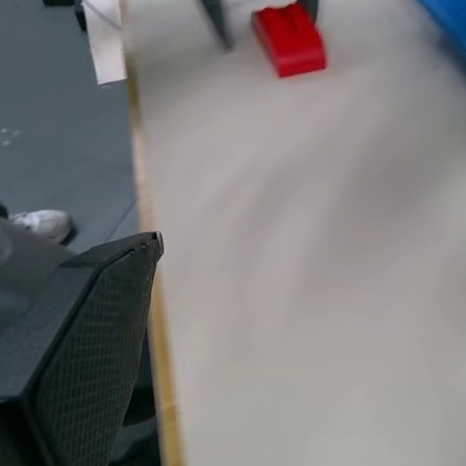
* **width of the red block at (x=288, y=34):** 1.4 in
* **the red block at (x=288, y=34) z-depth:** 11.3 in
